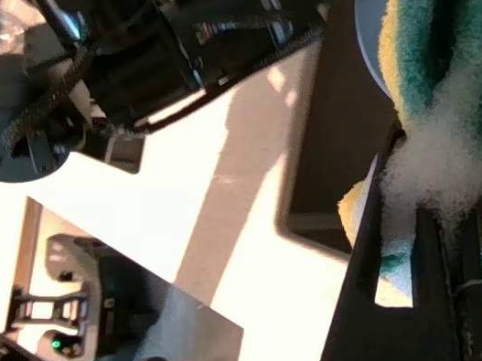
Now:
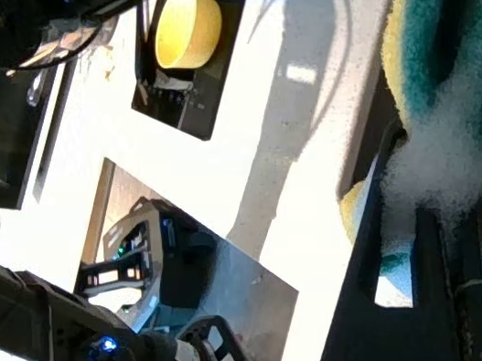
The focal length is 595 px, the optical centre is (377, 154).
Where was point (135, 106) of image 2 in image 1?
hidden
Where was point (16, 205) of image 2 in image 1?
out of view
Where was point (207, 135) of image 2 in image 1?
[135, 167]
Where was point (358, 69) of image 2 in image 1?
[288, 94]
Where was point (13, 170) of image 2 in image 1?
out of view
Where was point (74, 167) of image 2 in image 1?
out of view
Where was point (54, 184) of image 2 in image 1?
out of view
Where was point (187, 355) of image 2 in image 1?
out of view
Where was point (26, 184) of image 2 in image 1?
out of view
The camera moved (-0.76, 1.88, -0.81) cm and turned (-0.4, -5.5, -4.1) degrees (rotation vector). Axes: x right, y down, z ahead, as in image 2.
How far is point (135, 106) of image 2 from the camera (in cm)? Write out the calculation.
Match in image 1: hidden, so can't triangulate
Depth: about 103.1 cm
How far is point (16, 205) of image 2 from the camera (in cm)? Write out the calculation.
Match in image 1: out of view, so can't triangulate
Depth: about 138.1 cm
